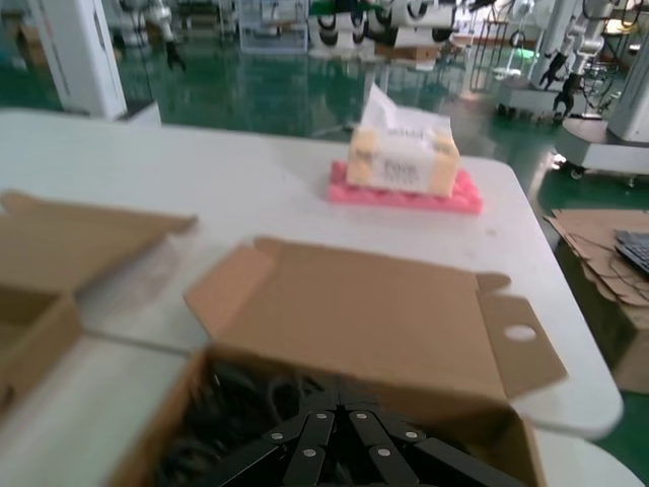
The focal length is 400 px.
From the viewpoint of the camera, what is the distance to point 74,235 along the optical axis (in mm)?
509

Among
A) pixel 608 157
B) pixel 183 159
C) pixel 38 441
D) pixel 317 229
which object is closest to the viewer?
pixel 38 441

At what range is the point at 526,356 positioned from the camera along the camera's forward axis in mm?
316

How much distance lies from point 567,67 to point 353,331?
2452 mm

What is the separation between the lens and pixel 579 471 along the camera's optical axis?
28.9 cm

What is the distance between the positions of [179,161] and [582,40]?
6.940 feet

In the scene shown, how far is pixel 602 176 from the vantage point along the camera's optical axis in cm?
217.9

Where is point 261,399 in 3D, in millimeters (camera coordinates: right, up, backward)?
(-48, -113, -292)

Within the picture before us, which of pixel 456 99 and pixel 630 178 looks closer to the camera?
pixel 630 178

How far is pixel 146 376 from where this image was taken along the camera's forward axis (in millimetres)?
346

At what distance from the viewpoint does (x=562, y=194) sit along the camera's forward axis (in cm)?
200.5

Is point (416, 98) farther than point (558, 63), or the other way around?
point (416, 98)

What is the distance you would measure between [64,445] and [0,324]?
17.3cm

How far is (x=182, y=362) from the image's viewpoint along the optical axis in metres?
0.361

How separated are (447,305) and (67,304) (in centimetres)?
35.4

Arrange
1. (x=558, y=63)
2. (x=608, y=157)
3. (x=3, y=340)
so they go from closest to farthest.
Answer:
(x=3, y=340) → (x=608, y=157) → (x=558, y=63)

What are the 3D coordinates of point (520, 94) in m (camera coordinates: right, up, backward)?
(1.378, 1.067, -2.791)

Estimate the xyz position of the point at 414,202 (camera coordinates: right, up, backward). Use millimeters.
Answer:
(130, 64, -589)

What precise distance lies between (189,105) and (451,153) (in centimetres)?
317.1

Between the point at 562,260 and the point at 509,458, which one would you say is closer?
the point at 509,458

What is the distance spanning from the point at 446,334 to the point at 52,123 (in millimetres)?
954

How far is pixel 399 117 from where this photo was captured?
606 mm

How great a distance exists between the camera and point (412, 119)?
0.607m
